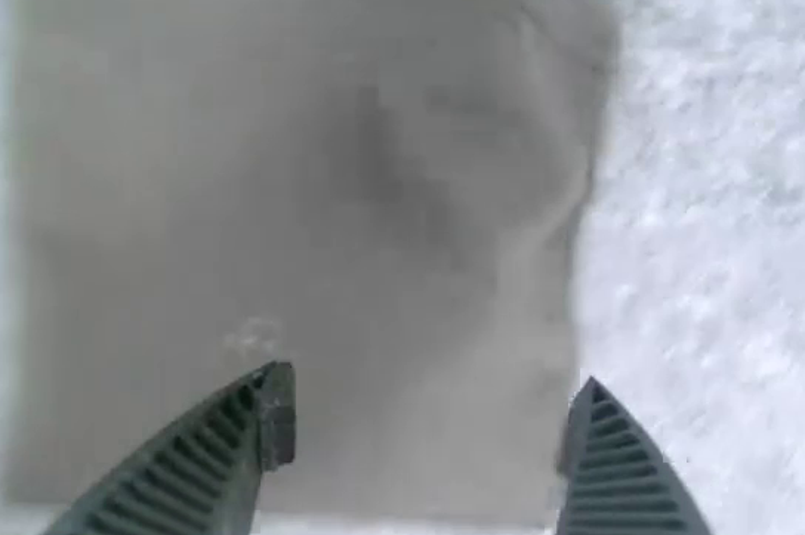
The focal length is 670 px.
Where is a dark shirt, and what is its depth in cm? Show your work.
Position in the image: (304, 185)
Opposite edges: (10, 221), (580, 223)
Size in the image = sqrt((580 - 10)^2 + (223 - 221)^2) = 570 px
Actual size: about 16.3 cm
Depth = focal length * actual size / size in the image = 670 * 16.3 / 570 = 19.2 cm
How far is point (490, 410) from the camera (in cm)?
21.1
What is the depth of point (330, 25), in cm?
18.2
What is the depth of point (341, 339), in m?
0.197
